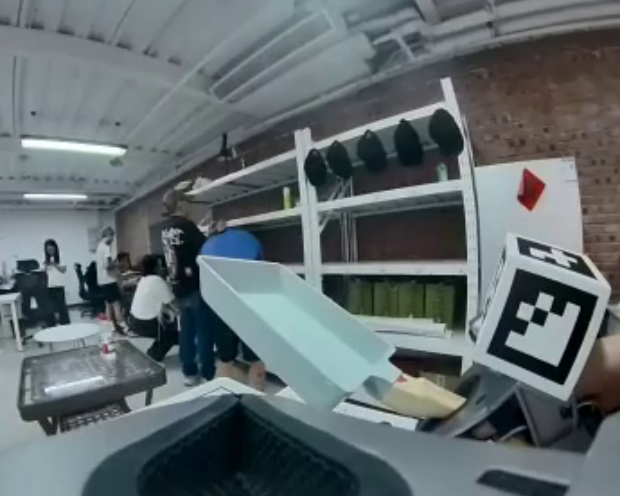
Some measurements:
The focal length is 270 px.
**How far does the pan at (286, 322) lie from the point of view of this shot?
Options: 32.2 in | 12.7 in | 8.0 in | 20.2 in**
12.7 in

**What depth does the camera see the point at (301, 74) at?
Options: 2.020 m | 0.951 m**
2.020 m

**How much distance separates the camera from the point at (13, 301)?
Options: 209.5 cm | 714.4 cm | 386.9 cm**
209.5 cm

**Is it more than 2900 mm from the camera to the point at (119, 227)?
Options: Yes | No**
Yes

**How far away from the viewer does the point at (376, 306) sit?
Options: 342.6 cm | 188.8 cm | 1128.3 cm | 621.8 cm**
188.8 cm

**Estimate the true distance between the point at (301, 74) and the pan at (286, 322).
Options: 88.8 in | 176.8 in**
88.8 in

